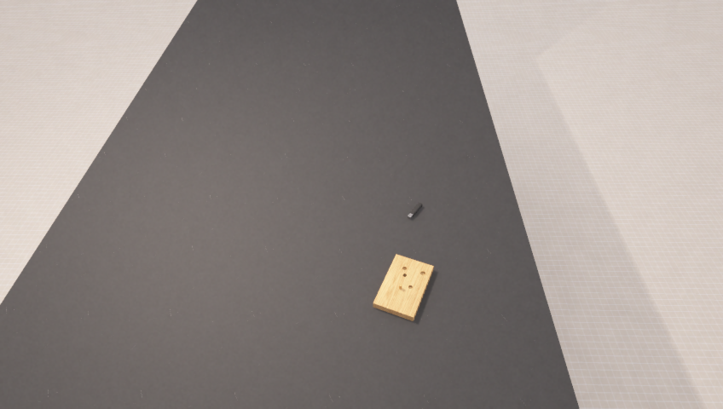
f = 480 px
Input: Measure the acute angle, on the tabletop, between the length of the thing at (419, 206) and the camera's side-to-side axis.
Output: 55 degrees
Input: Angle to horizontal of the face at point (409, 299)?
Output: 0 degrees
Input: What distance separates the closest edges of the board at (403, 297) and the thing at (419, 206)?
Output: 12.2 cm
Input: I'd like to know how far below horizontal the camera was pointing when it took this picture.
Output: 45 degrees
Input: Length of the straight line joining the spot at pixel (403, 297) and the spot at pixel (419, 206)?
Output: 26.7 cm
